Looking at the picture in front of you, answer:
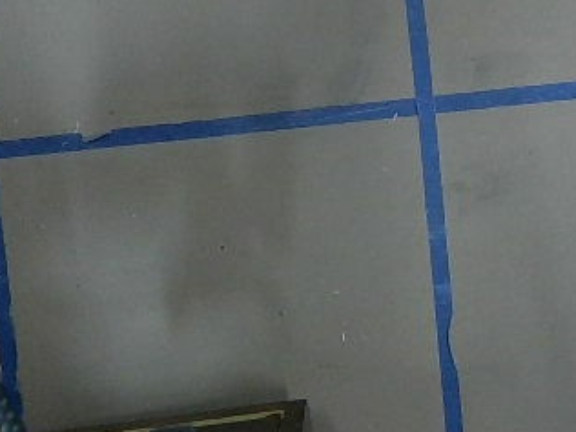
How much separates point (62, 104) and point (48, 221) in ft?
0.216

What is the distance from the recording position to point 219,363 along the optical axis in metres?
0.499

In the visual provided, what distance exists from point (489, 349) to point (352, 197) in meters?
0.117

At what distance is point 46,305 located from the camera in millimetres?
502

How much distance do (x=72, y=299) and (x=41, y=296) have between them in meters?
0.017

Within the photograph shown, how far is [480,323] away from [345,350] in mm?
78

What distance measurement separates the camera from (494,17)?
0.448 metres

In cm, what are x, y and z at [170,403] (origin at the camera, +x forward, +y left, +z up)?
(50.6, 6.6, -10.6)

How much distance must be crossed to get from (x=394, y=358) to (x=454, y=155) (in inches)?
4.75

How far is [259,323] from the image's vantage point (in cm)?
49.3

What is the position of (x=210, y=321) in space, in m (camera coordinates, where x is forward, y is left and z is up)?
(0.495, 0.043, -0.059)

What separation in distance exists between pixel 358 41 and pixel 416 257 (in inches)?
4.96

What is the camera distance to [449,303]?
48.0 centimetres

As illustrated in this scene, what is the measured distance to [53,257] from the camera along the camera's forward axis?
496 millimetres

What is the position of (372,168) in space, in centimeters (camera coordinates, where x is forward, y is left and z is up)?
(47.0, -4.7, 2.6)

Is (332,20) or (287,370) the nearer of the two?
(332,20)

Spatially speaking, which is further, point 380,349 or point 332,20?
point 380,349

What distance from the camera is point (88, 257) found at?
1.622 ft

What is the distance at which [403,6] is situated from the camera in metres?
0.452

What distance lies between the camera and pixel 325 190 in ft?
1.558

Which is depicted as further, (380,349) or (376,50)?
(380,349)
